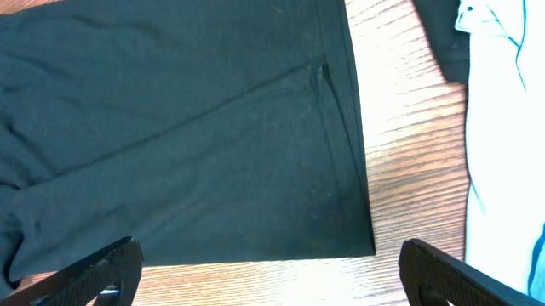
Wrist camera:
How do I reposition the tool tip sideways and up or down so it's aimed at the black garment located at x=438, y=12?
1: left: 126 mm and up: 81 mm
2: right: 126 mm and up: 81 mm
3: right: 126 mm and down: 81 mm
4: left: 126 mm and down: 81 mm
2
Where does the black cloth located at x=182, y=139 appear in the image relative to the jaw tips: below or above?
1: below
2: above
2
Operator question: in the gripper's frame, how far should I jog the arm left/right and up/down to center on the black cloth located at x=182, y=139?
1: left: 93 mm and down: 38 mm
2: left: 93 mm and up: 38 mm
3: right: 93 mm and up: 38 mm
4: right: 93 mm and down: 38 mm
1
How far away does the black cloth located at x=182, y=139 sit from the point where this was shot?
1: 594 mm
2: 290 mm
2
